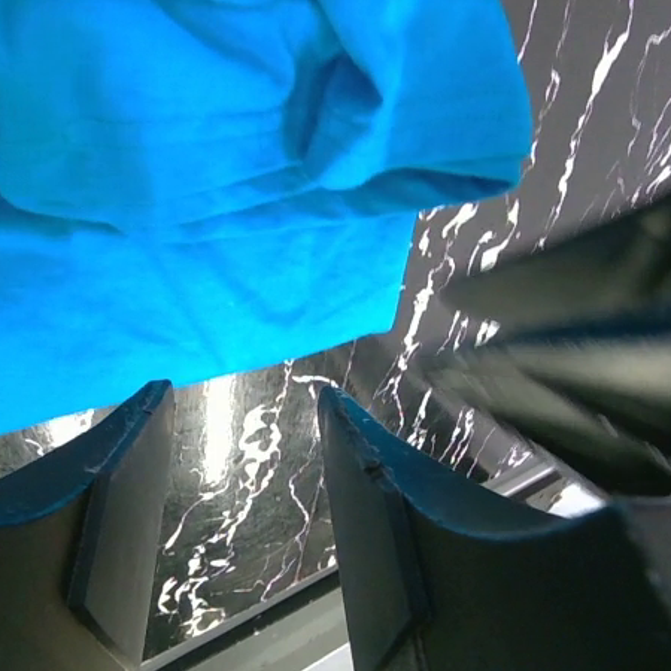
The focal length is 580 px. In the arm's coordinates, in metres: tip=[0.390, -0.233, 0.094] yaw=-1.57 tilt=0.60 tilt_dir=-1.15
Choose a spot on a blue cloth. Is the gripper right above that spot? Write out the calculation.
Blue cloth: at (118, 173)
Spot straight below the gripper: (156, 293)
Offset right in the picture ≈ -0.011 m
Offset up in the picture ≈ 0.046 m
Picture right, in the arm's axes = (cos(yaw), sin(yaw)) = (cos(-1.57), sin(-1.57)) = (0.001, -1.000)
Picture up, in the arm's axes = (-sin(yaw), cos(yaw)) = (1.000, 0.001)
Move = offset right × picture right + offset up × picture up = -0.011 × (0.001, -1.000) + 0.046 × (1.000, 0.001) = (0.046, 0.011) m
Target = tip + move = (0.390, -0.233) + (0.046, 0.011) = (0.436, -0.222) m
Distance to move = √(0.046² + 0.011²) = 0.047 m
Lined up (within 0.02 m)? 0.047 ≥ 0.02, so no
